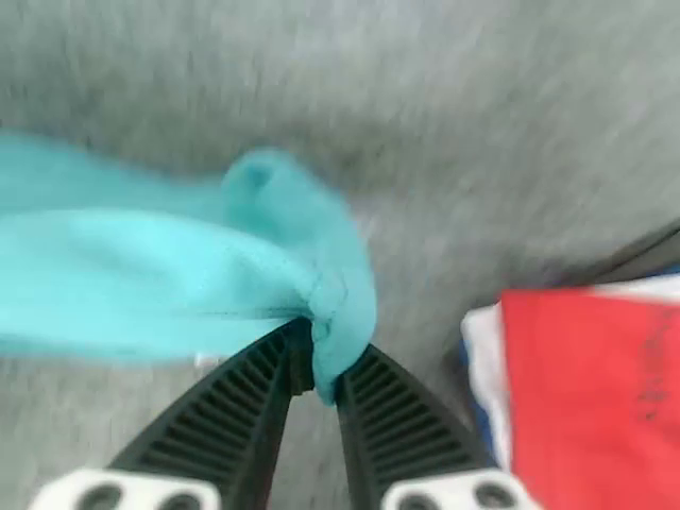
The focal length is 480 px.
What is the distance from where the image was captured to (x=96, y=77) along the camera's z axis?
10.33 inches

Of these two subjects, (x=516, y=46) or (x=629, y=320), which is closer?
(x=629, y=320)

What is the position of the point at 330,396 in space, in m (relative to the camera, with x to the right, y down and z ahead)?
(-0.005, 0.035, 0.120)

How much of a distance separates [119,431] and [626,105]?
0.36 m

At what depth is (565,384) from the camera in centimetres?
24.6

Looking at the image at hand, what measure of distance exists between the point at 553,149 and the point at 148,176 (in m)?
0.24

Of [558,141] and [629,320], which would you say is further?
[558,141]

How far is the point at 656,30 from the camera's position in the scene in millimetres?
294

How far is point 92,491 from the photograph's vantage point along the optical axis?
71 mm

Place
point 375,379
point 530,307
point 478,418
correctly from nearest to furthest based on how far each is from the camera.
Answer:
1. point 375,379
2. point 530,307
3. point 478,418

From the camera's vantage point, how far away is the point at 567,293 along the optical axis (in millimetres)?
257

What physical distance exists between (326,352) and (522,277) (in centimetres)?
21.2

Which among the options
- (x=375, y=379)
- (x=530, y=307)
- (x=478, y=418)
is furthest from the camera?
(x=478, y=418)

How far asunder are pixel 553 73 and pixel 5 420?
14.78 inches

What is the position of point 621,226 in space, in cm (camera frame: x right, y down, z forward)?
(17.0, -1.8, 30.3)

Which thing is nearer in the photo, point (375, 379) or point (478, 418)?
point (375, 379)

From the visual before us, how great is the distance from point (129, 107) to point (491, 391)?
0.823 ft

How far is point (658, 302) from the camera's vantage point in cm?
26.4

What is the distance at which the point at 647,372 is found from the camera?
254mm

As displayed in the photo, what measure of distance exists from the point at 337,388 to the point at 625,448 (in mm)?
200

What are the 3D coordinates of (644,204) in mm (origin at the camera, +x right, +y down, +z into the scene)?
(186, -32, 304)

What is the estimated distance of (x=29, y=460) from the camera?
0.886 feet

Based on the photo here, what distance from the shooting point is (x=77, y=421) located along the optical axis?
0.893ft
